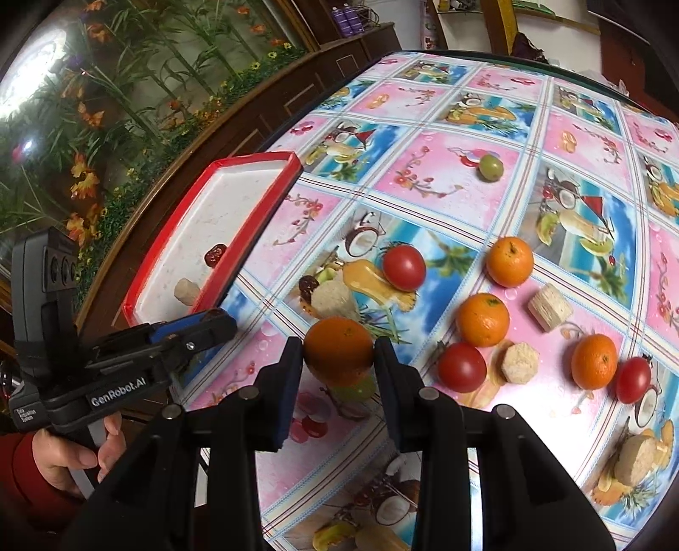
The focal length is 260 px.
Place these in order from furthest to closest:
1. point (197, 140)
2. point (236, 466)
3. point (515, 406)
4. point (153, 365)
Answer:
1. point (197, 140)
2. point (515, 406)
3. point (153, 365)
4. point (236, 466)

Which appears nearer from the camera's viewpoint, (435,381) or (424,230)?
(435,381)

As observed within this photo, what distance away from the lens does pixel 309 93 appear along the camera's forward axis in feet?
3.629

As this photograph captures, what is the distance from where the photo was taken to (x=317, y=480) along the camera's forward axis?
0.146 metres

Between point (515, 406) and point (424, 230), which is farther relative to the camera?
point (424, 230)

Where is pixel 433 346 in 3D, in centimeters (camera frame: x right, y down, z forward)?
(6.7, 4.6, 16.8)

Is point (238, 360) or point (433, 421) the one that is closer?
point (433, 421)

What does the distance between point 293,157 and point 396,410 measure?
30.9cm

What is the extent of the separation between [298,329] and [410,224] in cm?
13.5

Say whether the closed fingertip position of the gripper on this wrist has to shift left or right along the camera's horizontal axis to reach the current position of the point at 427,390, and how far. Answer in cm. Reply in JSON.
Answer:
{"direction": "right", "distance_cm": 2.8}

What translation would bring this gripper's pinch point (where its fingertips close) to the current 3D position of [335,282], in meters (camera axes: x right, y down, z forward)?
(-0.002, -0.035, 0.056)

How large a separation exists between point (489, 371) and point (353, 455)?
108mm

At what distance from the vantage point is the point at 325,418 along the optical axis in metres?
0.171

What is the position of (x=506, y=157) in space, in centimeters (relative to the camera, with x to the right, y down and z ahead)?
(18.0, -13.0, 21.2)

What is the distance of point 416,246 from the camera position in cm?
21.0

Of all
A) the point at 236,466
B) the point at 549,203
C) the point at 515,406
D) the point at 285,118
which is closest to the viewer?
the point at 236,466

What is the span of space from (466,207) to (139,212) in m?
1.061

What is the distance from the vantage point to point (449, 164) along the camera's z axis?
0.237 metres

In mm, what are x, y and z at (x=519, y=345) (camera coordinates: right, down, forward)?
(112, 40, 128)

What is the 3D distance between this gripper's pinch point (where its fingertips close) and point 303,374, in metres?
0.081

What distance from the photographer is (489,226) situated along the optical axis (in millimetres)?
189

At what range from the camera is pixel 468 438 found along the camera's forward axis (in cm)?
6.0

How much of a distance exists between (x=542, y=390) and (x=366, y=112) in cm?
41.9

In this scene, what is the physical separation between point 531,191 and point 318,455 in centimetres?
28.8

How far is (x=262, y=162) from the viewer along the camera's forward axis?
13.69 inches

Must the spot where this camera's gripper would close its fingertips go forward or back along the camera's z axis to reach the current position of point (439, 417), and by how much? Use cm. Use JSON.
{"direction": "back", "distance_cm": 6.7}

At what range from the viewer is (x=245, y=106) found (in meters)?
0.906
